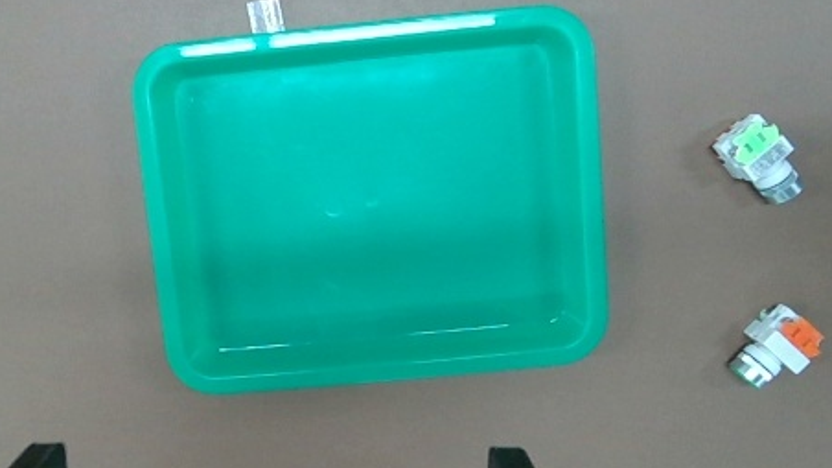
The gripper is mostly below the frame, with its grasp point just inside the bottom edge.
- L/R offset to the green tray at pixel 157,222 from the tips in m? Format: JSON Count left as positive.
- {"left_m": 0.113}
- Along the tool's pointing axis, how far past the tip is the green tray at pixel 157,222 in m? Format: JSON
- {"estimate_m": 0.361}
